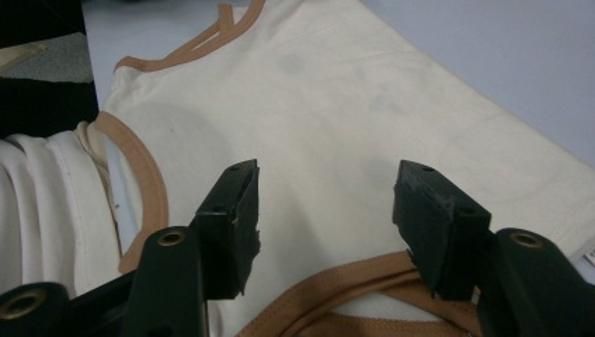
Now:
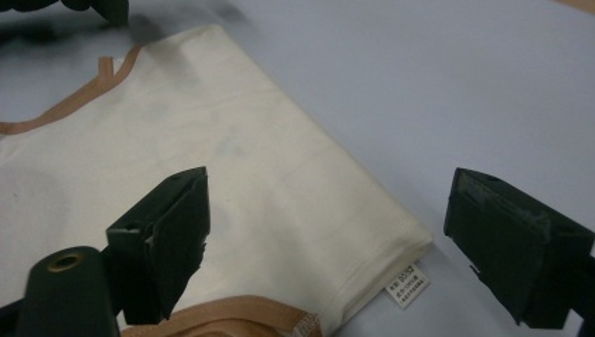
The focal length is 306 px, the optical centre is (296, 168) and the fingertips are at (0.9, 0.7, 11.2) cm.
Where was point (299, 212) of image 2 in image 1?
[482, 173]
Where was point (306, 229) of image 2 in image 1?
[494, 189]
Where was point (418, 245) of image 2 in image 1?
out of view
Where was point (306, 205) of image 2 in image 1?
[486, 167]
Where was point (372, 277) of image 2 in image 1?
[583, 240]
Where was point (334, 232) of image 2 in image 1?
[529, 194]
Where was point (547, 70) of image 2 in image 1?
out of view
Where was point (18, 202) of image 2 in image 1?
[177, 138]
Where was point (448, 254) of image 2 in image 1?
out of view
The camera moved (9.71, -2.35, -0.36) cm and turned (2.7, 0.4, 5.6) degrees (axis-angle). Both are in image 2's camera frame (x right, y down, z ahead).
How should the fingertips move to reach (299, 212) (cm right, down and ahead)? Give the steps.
Same point in image 1: (482, 173)
Lens distortion: small
With the camera's turn undone = (482, 173) rotated by (-2.7, -0.4, -5.6) degrees = (479, 169)
Shift in x = 479 - 299 = 180 px
Pixels from centre = 479 - 296 = 183 px
Depth = (focal length · move right - pixels from centre · move ahead) / shift = (306 · 9.71 - 183 · (-0.36)) / 180 = (2971.26 - (-65.88)) / 180 = 3037.14 / 180 = 16.9 cm
Right of the camera = (x - centre x) · depth / focal length = (299 - 296) · 16.9 / 306 = 0.2 cm
Down from the camera = (y - centre y) · depth / focal length = (212 - 168) · 16.9 / 306 = 2.4 cm
From the fingertips = (right, down, depth) - fingertips = (0.2, 2.4, 16.9) - (0.9, 0.7, 11.2) = (-0.7, 1.7, 5.7) cm
Would the fingertips close on that exact spot? no
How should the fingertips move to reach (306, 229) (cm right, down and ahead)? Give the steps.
Same point in image 1: (494, 189)
Lens distortion: small
With the camera's turn undone = (494, 189) rotated by (-2.7, -0.4, -5.6) degrees = (493, 184)
Shift in x = 493 - 306 = 187 px
Pixels from centre = 493 - 296 = 197 px
Depth = (focal length · move right - pixels from centre · move ahead) / shift = (306 · 9.71 - 197 · (-0.36)) / 187 = (2971.26 - (-70.92)) / 187 = 3042.18 / 187 = 16.3 cm
Right of the camera = (x - centre x) · depth / focal length = (306 - 296) · 16.3 / 306 = 0.5 cm
Down from the camera = (y - centre y) · depth / focal length = (229 - 168) · 16.3 / 306 = 3.2 cm
From the fingertips = (right, down, depth) - fingertips = (0.5, 3.2, 16.3) - (0.9, 0.7, 11.2) = (-0.4, 2.5, 5.1) cm
Would the fingertips close on that exact spot? no
